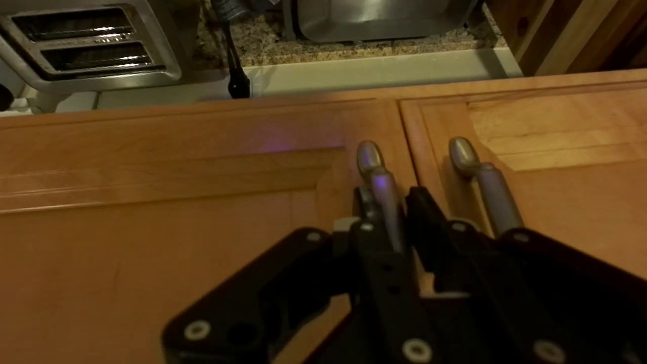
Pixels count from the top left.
1. In this image, which is closer: point (402, 101) or the bar handle near (385, 189)?
That's the bar handle near (385, 189).
2. Is point (97, 80) or point (597, 54) the nearer one?
That would be point (597, 54).
3. Which one is less deep in the scene, point (210, 175) or point (85, 36)?
Point (210, 175).
4. Estimate depth: point (183, 59).
About 59.3 cm.
5. How much distance separates the camera from point (227, 311)?
Depth: 8.7 cm.
6. What distance separates the bar handle near (385, 189) from point (402, 101)?
Straight line: 8.5 cm.
